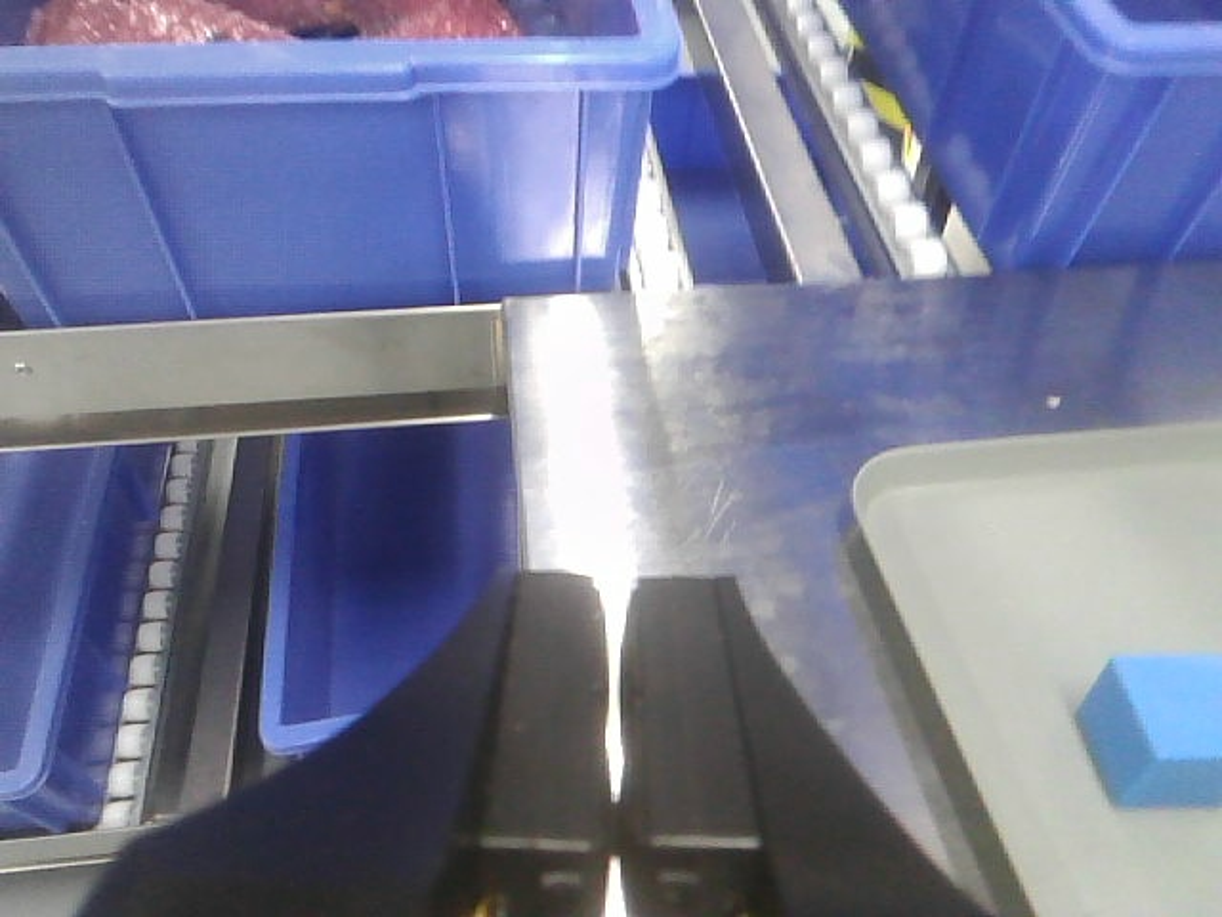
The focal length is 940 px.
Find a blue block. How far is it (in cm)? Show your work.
Position in the image: (1150, 726)
Edges: (1149, 656), (1149, 807)
Span in pixels = 807 - 656 = 151 px
True span ≈ 4.6 cm
Distance from the camera = focal length · true span / span in pixels = 940 · 4.6 / 151 = 28.6 cm
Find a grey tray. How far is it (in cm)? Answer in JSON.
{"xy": [917, 554], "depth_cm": 37.9}
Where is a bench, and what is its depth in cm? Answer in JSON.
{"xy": [726, 423], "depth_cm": 43.7}
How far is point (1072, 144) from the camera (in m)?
0.49
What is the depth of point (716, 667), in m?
0.10
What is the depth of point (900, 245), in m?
0.62
